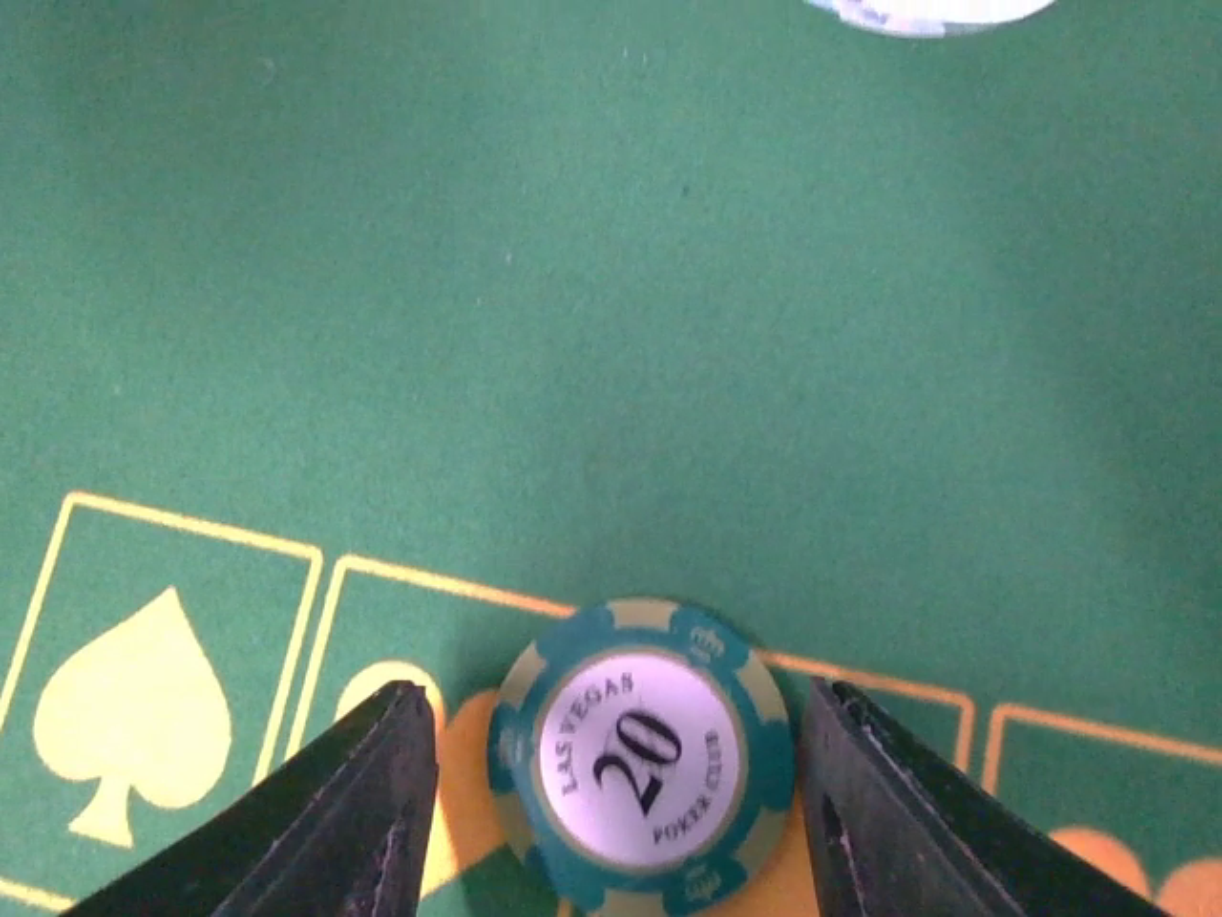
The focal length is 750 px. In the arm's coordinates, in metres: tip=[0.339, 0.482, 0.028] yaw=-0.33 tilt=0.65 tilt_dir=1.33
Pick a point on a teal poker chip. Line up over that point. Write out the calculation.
Teal poker chip: at (642, 740)
Where the gripper would land: (619, 727)
Offset right in the image ≈ 0.003 m
Offset up in the image ≈ -0.001 m
Image right, in the arm's axes = (cos(yaw), sin(yaw)) = (cos(-0.33), sin(-0.33)) = (0.946, -0.324)
Image up, in the arm's axes = (-sin(yaw), cos(yaw)) = (0.324, 0.946)
Move = offset right × image right + offset up × image up = 0.003 × (0.946, -0.324) + (-0.001) × (0.324, 0.946) = (0.003, -0.002) m
New position = tip + move = (0.339, 0.482) + (0.003, -0.002) = (0.342, 0.480) m
Distance to move = √(0.003² + (-0.002)²) = 0.004 m
Lined up already (within 0.02 m)? 0.004 < 0.02, so yes
